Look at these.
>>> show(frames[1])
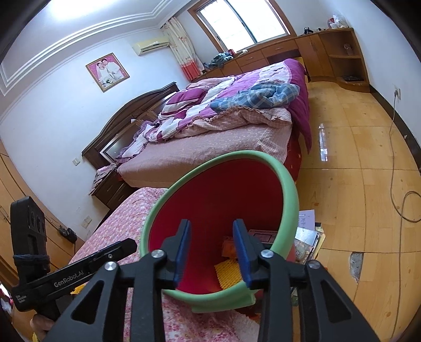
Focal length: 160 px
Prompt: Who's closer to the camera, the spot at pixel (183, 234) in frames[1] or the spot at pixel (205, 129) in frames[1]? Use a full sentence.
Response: Between the spot at pixel (183, 234) in frames[1] and the spot at pixel (205, 129) in frames[1], the one more in the foreground is the spot at pixel (183, 234) in frames[1].

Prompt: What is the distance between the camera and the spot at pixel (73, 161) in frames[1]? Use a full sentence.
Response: The camera is separated from the spot at pixel (73, 161) in frames[1] by 61.9 in.

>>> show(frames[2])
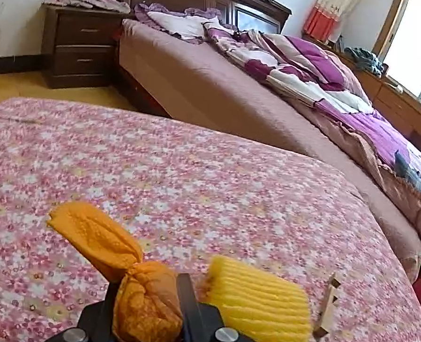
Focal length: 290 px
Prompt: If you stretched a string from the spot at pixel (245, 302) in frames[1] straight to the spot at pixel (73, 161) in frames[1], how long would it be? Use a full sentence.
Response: As the crow flies, the spot at pixel (245, 302) in frames[1] to the spot at pixel (73, 161) in frames[1] is 95.5 in.

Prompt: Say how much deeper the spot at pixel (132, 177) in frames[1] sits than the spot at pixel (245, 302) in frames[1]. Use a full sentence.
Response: The depth gap between the spot at pixel (245, 302) in frames[1] and the farther spot at pixel (132, 177) in frames[1] is 54.1 in.

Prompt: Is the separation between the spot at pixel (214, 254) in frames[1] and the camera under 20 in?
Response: Yes.

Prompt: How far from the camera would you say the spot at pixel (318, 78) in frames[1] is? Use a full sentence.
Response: The range from the camera to the spot at pixel (318, 78) in frames[1] is 66.9 in.

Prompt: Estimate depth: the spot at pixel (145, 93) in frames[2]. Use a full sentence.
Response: Seen from the camera, the spot at pixel (145, 93) in frames[2] lies at a depth of 59.1 in.

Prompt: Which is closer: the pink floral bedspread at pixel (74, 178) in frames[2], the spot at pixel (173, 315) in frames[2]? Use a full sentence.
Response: Of the pink floral bedspread at pixel (74, 178) in frames[2] and the spot at pixel (173, 315) in frames[2], the shallower in depth is the spot at pixel (173, 315) in frames[2].

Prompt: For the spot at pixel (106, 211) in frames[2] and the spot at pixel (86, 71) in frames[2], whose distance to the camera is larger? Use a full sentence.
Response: Between the spot at pixel (106, 211) in frames[2] and the spot at pixel (86, 71) in frames[2], the more distant from the lens is the spot at pixel (86, 71) in frames[2].

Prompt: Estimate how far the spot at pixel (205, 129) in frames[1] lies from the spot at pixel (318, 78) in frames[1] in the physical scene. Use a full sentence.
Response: Taking depth into account, the spot at pixel (318, 78) in frames[1] and the spot at pixel (205, 129) in frames[1] are 91.9 in apart.

